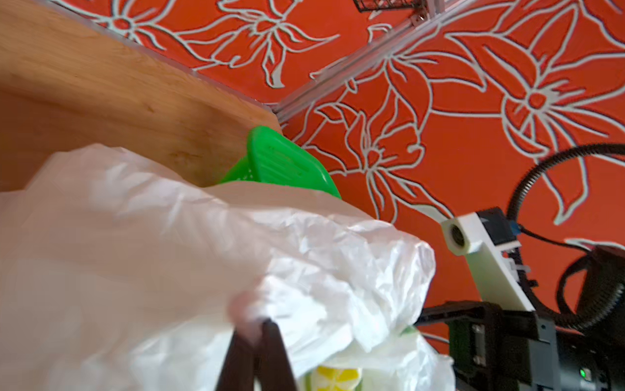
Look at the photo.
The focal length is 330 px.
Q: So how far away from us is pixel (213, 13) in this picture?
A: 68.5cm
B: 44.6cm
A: B
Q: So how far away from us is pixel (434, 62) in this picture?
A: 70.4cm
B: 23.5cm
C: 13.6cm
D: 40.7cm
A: A
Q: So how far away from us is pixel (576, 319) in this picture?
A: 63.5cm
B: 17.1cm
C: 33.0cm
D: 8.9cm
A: C
